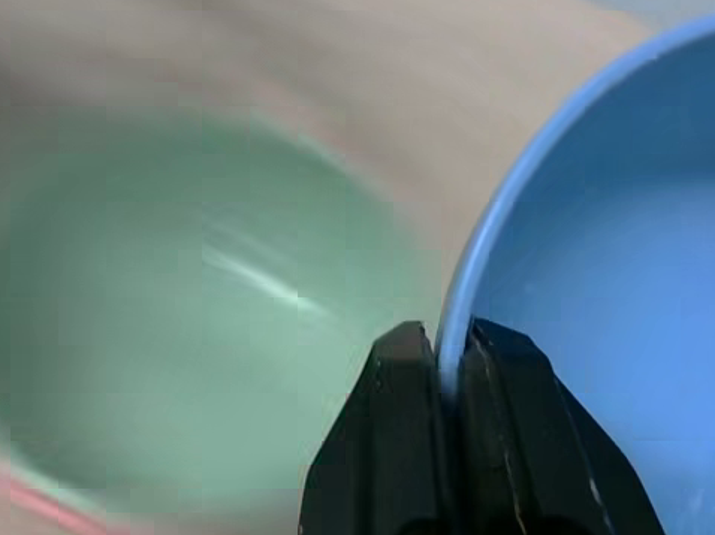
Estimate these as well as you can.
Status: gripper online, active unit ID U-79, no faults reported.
what is distance of the blue bowl at pixel (693, 275) to the camera
Tell me briefly. Approximately 4.8 in.
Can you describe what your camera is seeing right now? My dark gripper is holding the rim of a blue bowl, with a blurry green bowl to the left on a pale brownish surface.
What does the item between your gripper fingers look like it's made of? Probably plastic
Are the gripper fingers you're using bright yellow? No, they're black.
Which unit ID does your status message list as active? U-79
Distance of the surface at (528, 287) from the lens? Answer in a sentence. The camera is 4.3 in from the surface at (528, 287).
